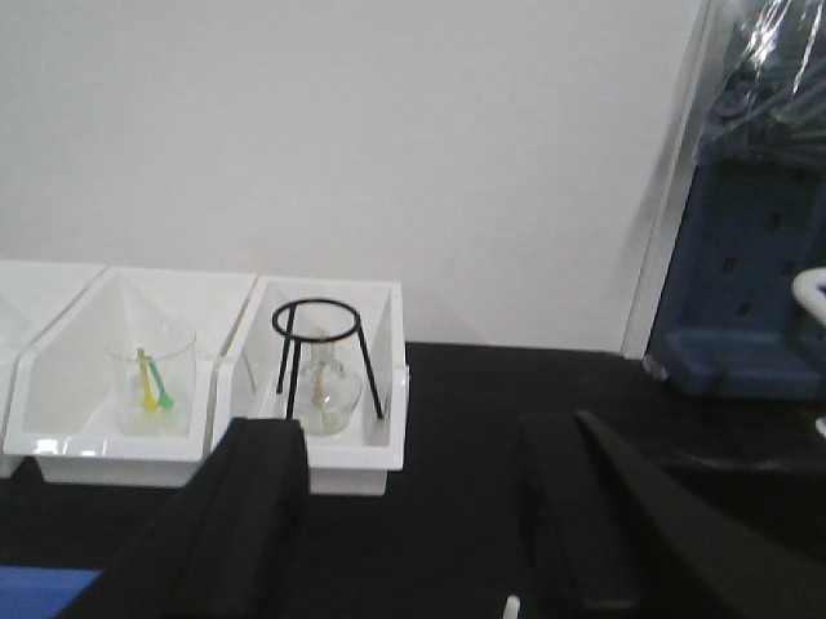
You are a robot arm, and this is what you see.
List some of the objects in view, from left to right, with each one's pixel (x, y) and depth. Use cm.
1. white plastic bin: [32, 294], 69.5 cm
2. white plastic bin: [63, 414], 56.9 cm
3. yellow-green stick: [149, 402], 61.1 cm
4. white plastic bin: [358, 459], 51.9 cm
5. small white object: [651, 366], 77.6 cm
6. dark blue plastic bin: [729, 323], 77.0 cm
7. clear plastic bag: [769, 106], 59.5 cm

